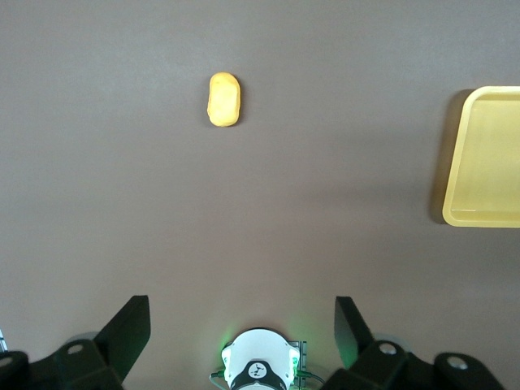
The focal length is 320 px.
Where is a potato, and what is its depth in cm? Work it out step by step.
Position in the image: (223, 100)
Endpoints: (223, 71), (223, 127)
Span in the image = 127 - 71 = 56 px
Actual span: about 9.3 cm
Depth = focal length * actual span / span in the image = 320 * 9.3 / 56 = 53.1 cm
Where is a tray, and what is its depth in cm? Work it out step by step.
Position in the image: (488, 154)
Endpoints: (480, 88), (480, 227)
Span in the image = 227 - 88 = 139 px
Actual span: about 26.2 cm
Depth = focal length * actual span / span in the image = 320 * 26.2 / 139 = 60.3 cm
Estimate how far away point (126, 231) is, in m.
0.678
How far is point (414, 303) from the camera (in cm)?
69.0
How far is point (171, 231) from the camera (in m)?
0.672
